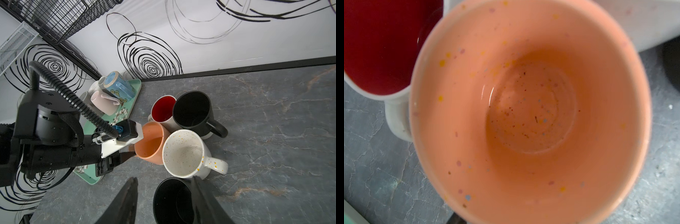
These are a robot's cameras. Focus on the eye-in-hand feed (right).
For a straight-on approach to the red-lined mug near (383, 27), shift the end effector eight centimetres to the left and nine centimetres up.
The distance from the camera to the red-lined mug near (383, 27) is twelve centimetres.
